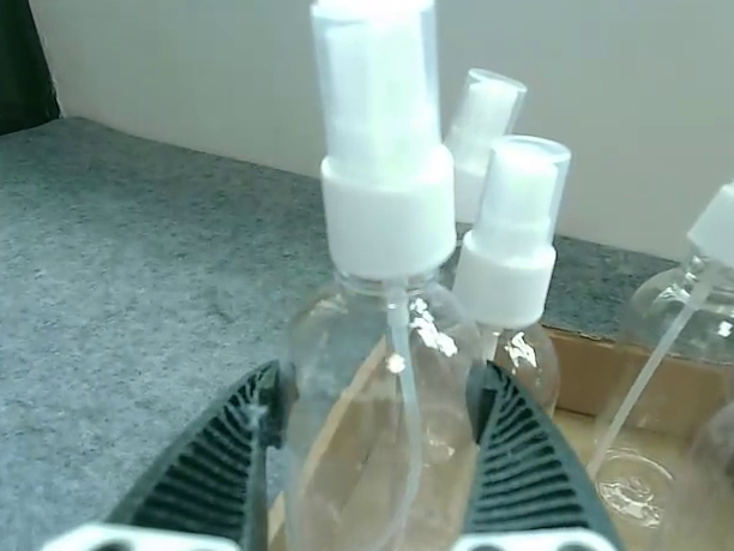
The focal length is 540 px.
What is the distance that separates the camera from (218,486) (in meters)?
0.090

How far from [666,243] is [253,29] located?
0.351 metres

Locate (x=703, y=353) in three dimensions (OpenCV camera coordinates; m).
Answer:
(0.097, 0.023, 0.154)

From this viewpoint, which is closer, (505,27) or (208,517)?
(208,517)

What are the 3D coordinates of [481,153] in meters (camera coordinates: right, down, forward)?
(0.033, -0.035, 0.155)

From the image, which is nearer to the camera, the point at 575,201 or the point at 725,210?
the point at 725,210

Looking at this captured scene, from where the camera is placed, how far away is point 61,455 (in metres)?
0.226

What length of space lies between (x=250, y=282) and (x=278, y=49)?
214 millimetres

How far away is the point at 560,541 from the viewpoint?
0.074 meters

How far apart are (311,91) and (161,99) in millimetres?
181

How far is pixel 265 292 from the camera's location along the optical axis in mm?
323

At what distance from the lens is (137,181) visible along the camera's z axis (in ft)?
1.534

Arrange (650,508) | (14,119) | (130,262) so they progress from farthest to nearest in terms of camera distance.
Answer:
(14,119), (130,262), (650,508)

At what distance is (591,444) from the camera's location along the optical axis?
22.3 cm

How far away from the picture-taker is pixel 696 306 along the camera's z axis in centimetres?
15.3

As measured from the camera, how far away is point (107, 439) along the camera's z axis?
0.232 m

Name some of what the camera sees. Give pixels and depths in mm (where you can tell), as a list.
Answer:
- box wall (609,366): 220 mm
- pale room wall (645,79): 317 mm
- bottle (359,474)

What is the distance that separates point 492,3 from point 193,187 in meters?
0.271
